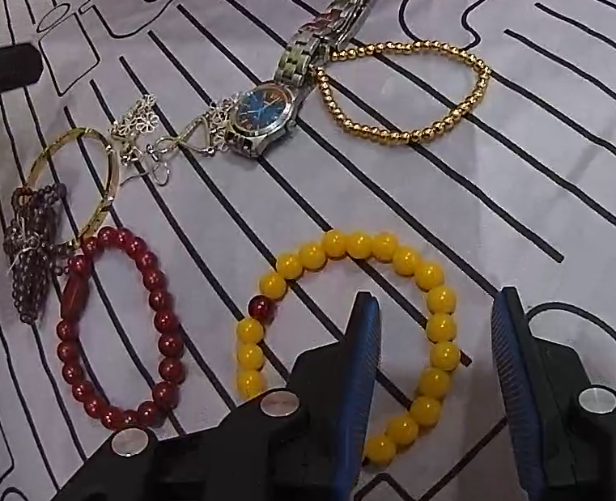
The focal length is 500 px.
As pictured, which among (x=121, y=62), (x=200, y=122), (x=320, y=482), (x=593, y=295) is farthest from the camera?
(x=121, y=62)

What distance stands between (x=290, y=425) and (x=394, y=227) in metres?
0.077

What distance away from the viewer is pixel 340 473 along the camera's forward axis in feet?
0.238

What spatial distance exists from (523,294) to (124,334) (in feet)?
0.408

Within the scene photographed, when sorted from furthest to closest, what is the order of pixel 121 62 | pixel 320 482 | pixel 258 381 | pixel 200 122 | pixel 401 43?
pixel 121 62, pixel 200 122, pixel 401 43, pixel 258 381, pixel 320 482

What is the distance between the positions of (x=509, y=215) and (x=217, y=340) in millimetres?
92

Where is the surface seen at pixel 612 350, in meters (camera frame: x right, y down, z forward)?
(0.074, 0.028, 0.107)

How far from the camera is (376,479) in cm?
11.6

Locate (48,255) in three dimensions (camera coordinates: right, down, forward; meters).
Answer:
(-0.101, 0.005, 0.176)

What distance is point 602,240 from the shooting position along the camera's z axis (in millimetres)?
118

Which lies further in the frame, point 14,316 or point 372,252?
point 14,316

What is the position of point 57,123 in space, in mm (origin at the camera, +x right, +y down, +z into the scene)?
(-125, -55, 218)

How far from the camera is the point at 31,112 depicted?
231mm

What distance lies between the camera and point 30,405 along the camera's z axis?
6.32 inches

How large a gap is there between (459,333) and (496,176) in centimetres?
4.7

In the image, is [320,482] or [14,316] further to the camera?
[14,316]

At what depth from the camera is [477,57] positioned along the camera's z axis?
6.00 inches

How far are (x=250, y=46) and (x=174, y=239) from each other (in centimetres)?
8.4

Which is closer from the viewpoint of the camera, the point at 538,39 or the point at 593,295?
the point at 593,295

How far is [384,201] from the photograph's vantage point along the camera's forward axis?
0.477ft

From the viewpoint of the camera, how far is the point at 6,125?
0.236 m

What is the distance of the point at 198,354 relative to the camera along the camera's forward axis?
5.82 inches

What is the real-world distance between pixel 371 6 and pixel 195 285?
0.123m
